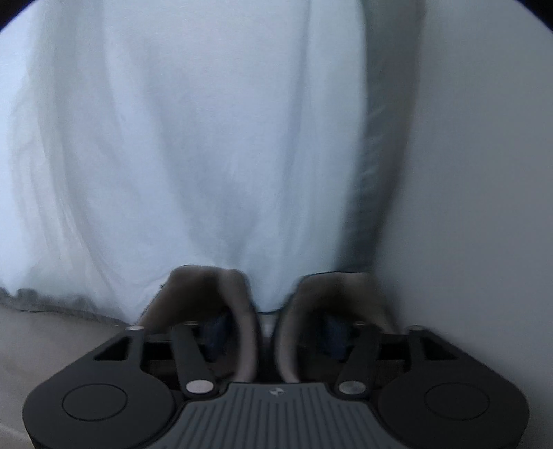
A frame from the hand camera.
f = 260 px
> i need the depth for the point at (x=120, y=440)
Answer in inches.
1.3 inches
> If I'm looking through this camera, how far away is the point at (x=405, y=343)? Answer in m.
0.074 meters
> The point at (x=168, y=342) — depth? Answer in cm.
7.7 centimeters
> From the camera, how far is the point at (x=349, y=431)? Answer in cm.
4.2 centimeters
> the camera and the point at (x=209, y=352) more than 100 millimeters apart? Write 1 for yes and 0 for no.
0
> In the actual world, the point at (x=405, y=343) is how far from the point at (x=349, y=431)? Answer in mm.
43 millimeters
